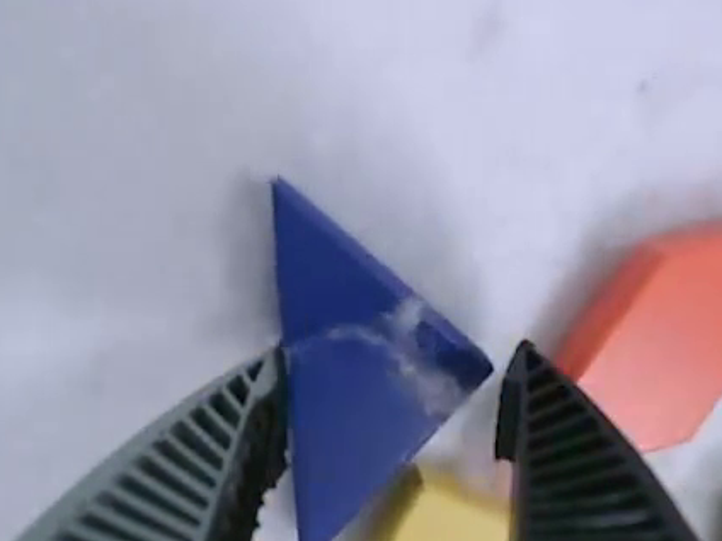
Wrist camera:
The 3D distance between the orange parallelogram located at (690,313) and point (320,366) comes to 60 mm.
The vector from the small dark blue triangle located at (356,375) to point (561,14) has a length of 65 mm.
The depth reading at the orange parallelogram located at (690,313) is 126 mm.
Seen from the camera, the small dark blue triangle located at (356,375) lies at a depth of 120 mm.
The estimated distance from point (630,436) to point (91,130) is 101 mm.
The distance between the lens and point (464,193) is 127 mm.
